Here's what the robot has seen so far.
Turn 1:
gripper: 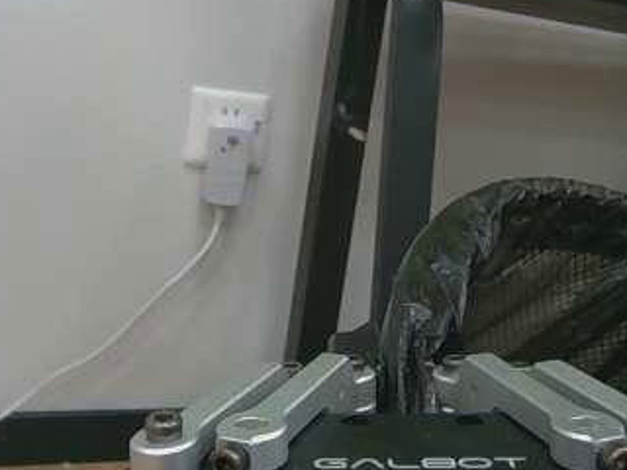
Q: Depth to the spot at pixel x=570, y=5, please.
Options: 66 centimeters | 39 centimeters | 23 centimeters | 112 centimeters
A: 66 centimeters
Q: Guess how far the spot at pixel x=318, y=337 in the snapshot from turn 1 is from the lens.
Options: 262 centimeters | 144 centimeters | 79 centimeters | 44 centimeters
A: 79 centimeters
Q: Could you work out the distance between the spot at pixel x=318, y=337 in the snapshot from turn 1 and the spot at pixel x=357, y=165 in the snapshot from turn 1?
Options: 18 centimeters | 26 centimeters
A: 18 centimeters
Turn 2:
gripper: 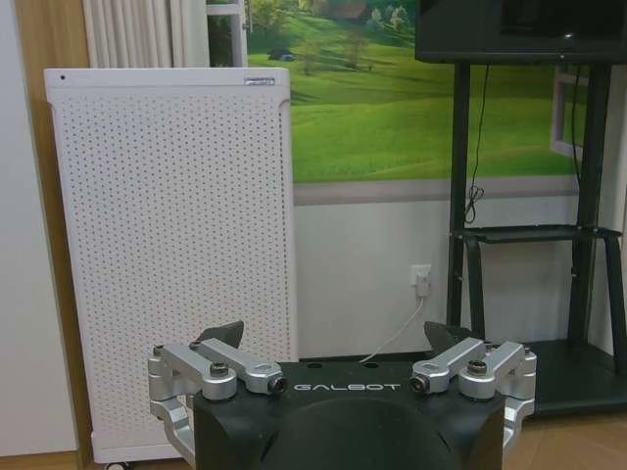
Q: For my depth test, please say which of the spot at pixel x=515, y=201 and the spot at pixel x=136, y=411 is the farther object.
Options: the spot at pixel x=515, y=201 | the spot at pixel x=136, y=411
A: the spot at pixel x=515, y=201
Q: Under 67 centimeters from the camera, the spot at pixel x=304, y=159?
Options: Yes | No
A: No
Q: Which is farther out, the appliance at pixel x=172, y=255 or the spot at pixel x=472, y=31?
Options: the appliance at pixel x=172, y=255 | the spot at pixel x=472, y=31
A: the spot at pixel x=472, y=31
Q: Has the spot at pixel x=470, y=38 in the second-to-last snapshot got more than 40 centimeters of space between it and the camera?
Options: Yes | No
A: Yes
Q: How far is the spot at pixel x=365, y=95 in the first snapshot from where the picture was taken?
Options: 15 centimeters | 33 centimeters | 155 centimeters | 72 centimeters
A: 72 centimeters
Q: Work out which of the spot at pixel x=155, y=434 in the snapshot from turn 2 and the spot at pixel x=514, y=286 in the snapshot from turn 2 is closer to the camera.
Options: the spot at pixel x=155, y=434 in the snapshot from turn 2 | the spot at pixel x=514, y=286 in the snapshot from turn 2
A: the spot at pixel x=155, y=434 in the snapshot from turn 2
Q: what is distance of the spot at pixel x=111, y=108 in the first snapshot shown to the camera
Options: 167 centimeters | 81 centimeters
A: 81 centimeters
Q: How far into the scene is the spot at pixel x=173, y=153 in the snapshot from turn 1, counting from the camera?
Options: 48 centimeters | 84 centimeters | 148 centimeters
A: 84 centimeters
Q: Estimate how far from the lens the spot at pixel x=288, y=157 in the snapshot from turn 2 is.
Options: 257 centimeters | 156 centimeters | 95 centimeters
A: 95 centimeters
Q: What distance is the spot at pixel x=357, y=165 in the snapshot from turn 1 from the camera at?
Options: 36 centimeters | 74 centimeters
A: 74 centimeters
